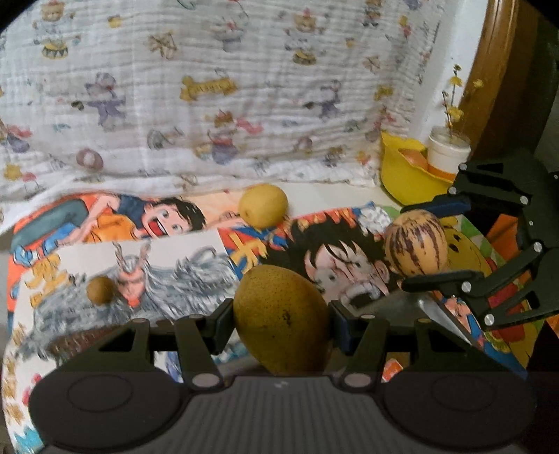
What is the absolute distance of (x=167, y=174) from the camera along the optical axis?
309 millimetres

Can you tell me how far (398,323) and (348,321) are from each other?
0.177 m

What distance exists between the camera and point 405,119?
1.544ft

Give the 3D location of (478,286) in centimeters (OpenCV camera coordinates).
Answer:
(12.9, 2.9, 13.2)

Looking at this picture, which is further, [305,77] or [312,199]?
[312,199]

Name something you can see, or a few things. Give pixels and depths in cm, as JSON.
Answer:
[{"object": "cartoon cloth", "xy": [181, 258], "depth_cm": 26.4}, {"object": "yellow pear", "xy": [263, 206], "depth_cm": 30.1}, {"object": "small brown fruit", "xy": [100, 290], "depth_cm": 18.6}, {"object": "yellow bowl", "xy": [401, 174], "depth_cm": 41.2}, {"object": "brown-yellow pear", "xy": [279, 314], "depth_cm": 12.5}, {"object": "patterned blanket", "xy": [209, 87], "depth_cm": 26.2}]

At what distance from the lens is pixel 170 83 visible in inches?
9.22

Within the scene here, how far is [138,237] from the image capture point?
10.52 inches

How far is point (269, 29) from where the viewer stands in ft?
0.781

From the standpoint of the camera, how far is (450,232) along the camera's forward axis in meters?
0.434

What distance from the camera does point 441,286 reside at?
150 millimetres

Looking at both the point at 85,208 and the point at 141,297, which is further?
the point at 85,208

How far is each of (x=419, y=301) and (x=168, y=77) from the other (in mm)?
395

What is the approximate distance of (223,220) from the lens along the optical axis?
12.78 inches

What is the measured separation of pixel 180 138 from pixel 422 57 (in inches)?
18.90

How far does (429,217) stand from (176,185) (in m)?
0.294

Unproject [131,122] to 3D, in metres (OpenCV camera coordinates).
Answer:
(-0.177, -0.141, 0.243)
